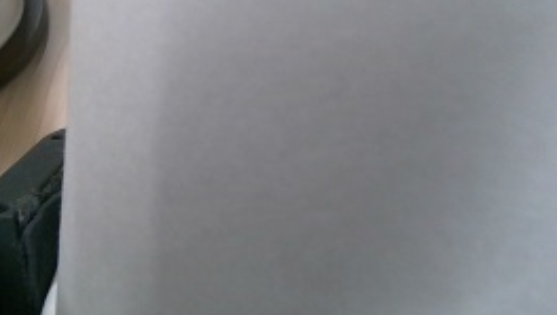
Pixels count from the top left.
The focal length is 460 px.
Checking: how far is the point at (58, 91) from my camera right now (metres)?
0.198
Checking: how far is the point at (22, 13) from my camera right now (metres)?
0.193
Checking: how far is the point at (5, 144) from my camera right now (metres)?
0.182
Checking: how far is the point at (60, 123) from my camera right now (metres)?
0.193
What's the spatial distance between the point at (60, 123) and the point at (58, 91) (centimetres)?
1.6
